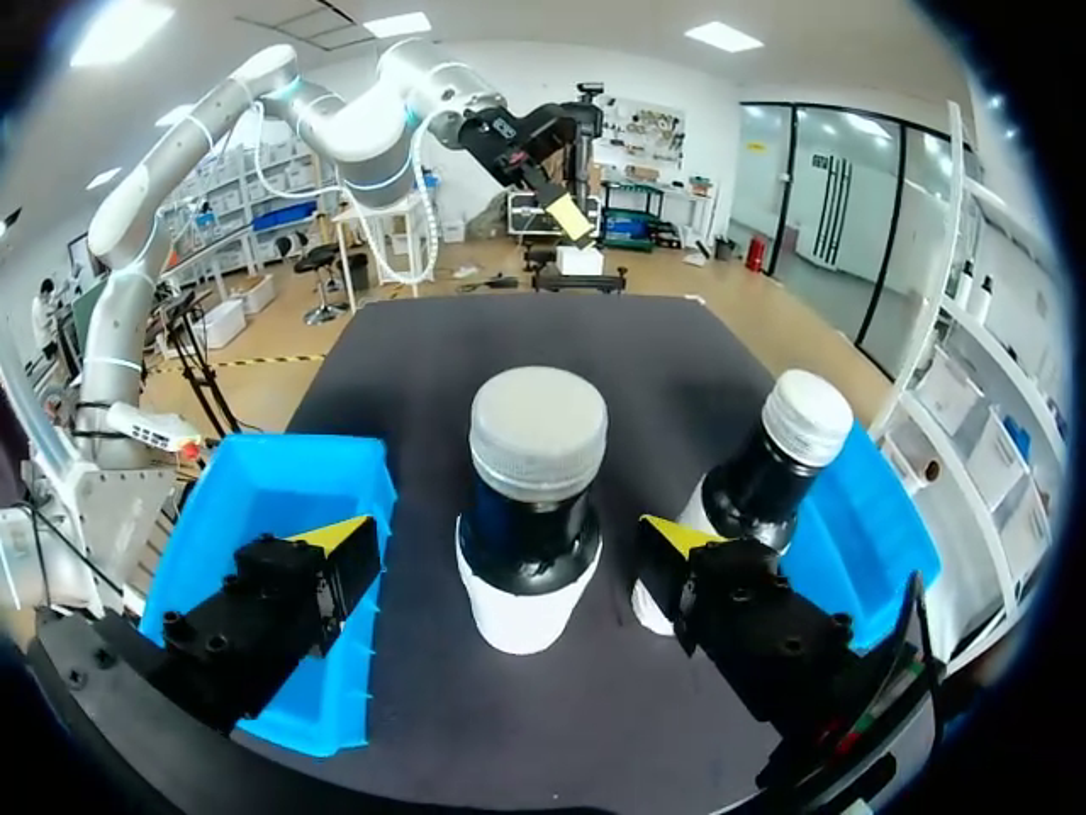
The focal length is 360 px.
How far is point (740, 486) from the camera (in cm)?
13.6
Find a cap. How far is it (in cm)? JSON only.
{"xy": [537, 437], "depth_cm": 9.2}
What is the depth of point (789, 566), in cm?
22.1
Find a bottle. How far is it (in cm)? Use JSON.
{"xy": [530, 542], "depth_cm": 10.9}
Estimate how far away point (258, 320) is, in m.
2.232
